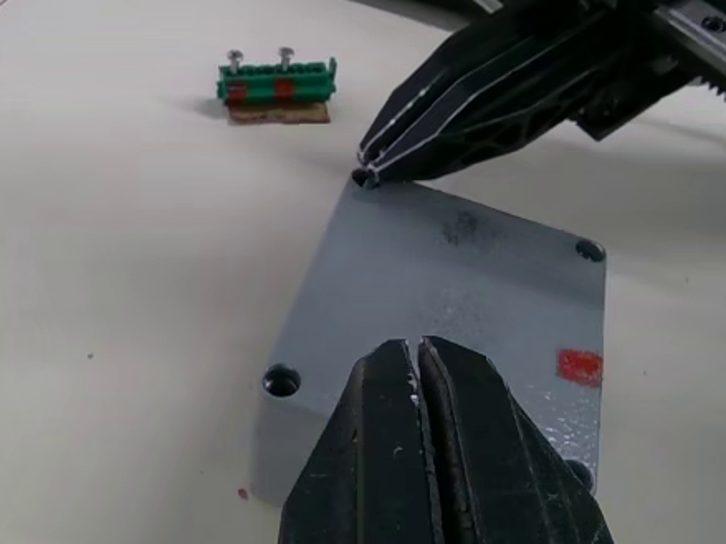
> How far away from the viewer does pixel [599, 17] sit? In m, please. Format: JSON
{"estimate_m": 0.171}
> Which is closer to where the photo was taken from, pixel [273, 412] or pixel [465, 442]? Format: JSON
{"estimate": "pixel [465, 442]"}
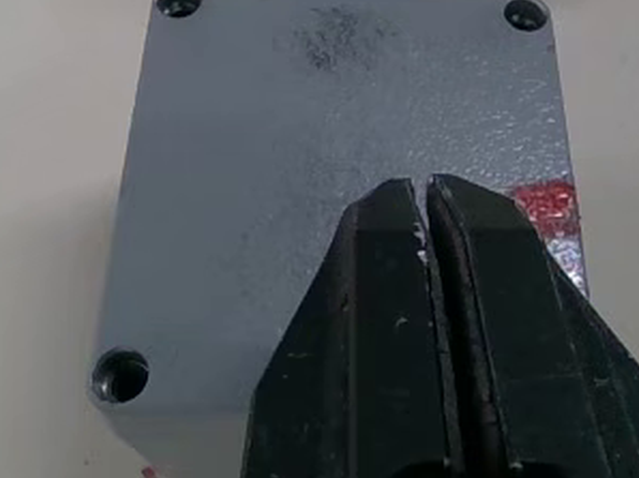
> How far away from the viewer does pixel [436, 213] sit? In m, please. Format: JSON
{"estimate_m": 0.087}
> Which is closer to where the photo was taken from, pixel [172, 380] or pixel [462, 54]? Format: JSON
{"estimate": "pixel [172, 380]"}
